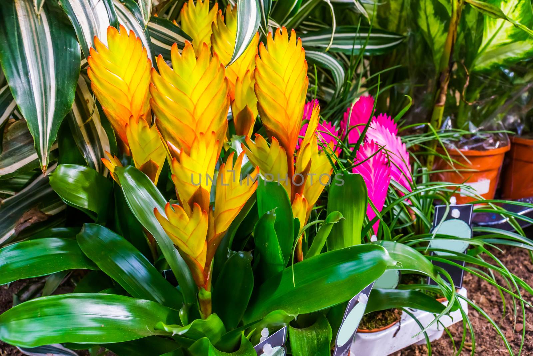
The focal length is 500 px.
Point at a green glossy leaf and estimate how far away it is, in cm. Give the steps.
Pixel: (320, 281)
Opposite edges: (247, 309), (388, 256)
Span in the image = √((388 - 247)² + (309 - 256)²) = 151 px
True span ≈ 16.1 cm
Depth = focal length × true span / span in the image = 500 × 16.1 / 151 = 53.3 cm
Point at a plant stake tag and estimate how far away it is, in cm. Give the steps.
Pixel: (454, 229)
Opposite edges: (447, 281), (454, 205)
Span in the image = √((454 - 447)² + (281 - 205)²) = 76 px
True span ≈ 11.0 cm
Depth = focal length × true span / span in the image = 500 × 11.0 / 76 = 72.4 cm
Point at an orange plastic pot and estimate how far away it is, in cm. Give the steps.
Pixel: (472, 177)
Opposite edges: (431, 177), (501, 167)
Span in the image = √((501 - 431)² + (177 - 167)²) = 71 px
True span ≈ 14.8 cm
Depth = focal length × true span / span in the image = 500 × 14.8 / 71 = 104.2 cm
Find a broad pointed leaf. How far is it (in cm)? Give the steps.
Pixel: (146, 216)
Opposite edges: (126, 167), (195, 301)
Span in the image = √((195 - 126)² + (301 - 167)²) = 151 px
True span ≈ 16.5 cm
Depth = focal length × true span / span in the image = 500 × 16.5 / 151 = 54.6 cm
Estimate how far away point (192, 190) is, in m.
0.454
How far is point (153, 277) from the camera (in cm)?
56.4
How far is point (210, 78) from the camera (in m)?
0.432
